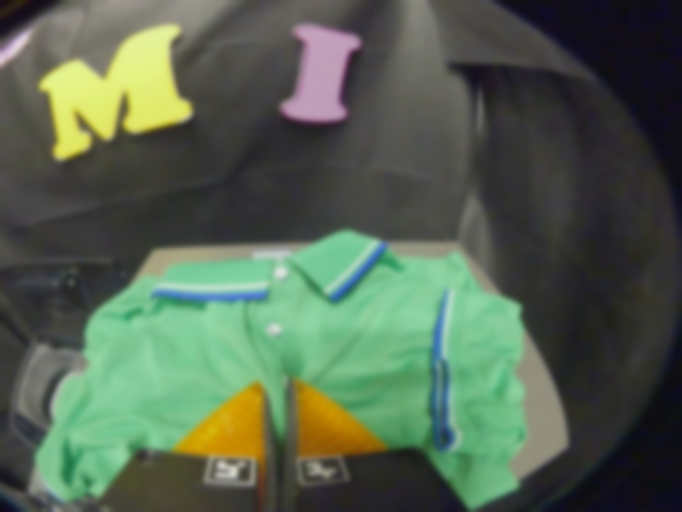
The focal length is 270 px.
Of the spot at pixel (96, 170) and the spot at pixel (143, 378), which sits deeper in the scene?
Of the spot at pixel (96, 170) and the spot at pixel (143, 378), the one farther from the camera is the spot at pixel (96, 170).
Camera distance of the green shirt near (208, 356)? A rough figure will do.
The camera depth at the green shirt near (208, 356) is 136 mm.
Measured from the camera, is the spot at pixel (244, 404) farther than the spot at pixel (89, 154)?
No
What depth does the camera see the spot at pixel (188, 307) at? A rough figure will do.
The spot at pixel (188, 307) has a depth from the camera of 172 mm.
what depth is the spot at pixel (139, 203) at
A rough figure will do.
The image puts the spot at pixel (139, 203) at a depth of 485 mm.
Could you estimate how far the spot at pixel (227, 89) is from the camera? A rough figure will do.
The spot at pixel (227, 89) has a depth from the camera of 407 mm.
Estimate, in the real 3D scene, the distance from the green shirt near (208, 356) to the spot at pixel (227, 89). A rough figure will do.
The distance of the green shirt near (208, 356) from the spot at pixel (227, 89) is about 544 mm.
